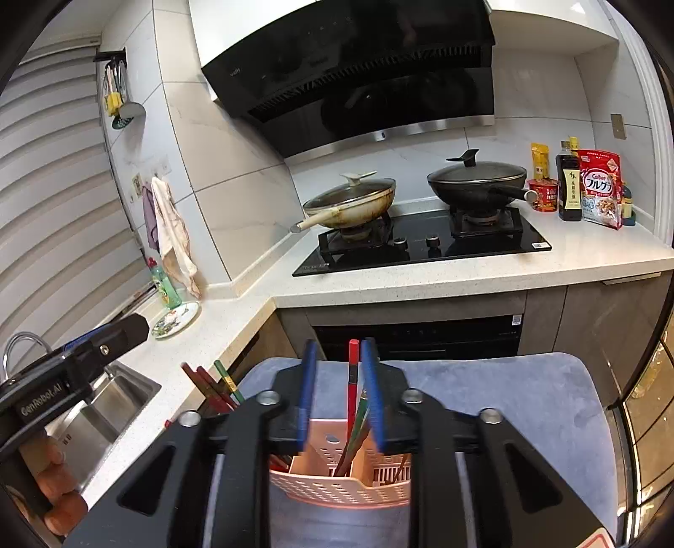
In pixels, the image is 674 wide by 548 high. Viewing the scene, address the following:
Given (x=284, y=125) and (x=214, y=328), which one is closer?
(x=214, y=328)

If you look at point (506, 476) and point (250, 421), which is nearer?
point (506, 476)

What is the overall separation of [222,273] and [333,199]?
41.3 cm

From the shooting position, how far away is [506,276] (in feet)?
1.58

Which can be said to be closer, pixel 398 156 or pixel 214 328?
pixel 214 328

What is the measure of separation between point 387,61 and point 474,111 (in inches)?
14.30

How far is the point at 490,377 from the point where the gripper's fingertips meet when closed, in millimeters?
360

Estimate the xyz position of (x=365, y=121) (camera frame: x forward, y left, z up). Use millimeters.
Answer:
(829, -97, 595)

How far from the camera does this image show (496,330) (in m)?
0.57

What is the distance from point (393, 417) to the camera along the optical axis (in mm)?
73

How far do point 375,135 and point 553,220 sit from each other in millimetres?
713

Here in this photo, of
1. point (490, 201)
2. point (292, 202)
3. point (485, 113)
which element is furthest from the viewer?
point (292, 202)

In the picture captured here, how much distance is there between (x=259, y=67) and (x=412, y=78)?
0.49 m

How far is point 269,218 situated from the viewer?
0.97 m

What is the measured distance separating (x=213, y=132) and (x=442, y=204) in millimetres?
896

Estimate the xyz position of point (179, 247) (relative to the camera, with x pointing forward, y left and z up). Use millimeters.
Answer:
(711, 504, 112)

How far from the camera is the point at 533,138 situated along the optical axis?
2.311ft

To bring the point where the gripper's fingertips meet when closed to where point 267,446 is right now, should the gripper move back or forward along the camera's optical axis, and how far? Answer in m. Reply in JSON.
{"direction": "back", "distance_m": 0.067}

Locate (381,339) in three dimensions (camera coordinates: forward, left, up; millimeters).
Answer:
(700, -117, -153)

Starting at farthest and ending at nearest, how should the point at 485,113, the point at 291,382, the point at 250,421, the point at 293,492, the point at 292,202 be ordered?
the point at 292,202
the point at 485,113
the point at 293,492
the point at 291,382
the point at 250,421

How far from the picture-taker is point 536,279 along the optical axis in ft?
1.50

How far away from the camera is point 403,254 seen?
70.5 cm

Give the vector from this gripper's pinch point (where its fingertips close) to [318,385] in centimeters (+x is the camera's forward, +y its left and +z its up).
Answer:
(33.3, 3.9, -15.4)

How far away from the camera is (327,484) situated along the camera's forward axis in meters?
0.19

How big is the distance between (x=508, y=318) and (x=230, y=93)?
3.525ft

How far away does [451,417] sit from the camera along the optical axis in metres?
0.07

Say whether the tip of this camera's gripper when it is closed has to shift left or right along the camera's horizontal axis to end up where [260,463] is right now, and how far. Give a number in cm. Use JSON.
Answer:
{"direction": "left", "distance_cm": 2.1}
